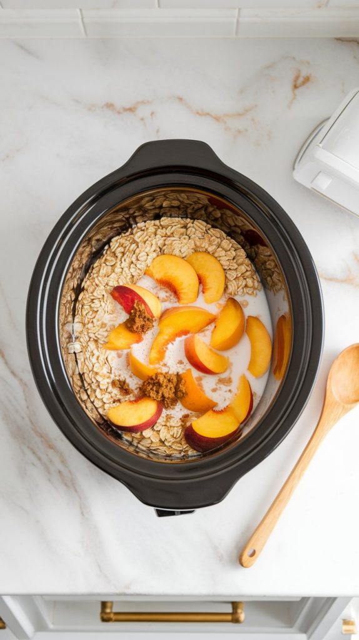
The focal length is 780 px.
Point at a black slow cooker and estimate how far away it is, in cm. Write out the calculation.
Pixel: (273, 270)
Edge pixels: (172, 511), (175, 140)
Span in pixels = √((175 − 172)² + (511 − 140)²) = 371 px
Physical span ≈ 37.4 cm
Distance = focal length × physical span / span in pixels = 780 × 37.4 / 371 = 78.6 cm
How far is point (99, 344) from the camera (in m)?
0.873
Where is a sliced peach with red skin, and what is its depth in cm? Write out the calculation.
Pixel: (221, 421)
Edge pixels: (192, 448), (251, 393)
Span in pixels = √((251 − 192)² + (448 − 393)²) = 81 px
Physical span ≈ 8.7 cm
Distance = focal length × physical span / span in pixels = 780 × 8.7 / 81 = 83.8 cm
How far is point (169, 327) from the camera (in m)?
0.866
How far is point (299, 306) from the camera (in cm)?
78.4
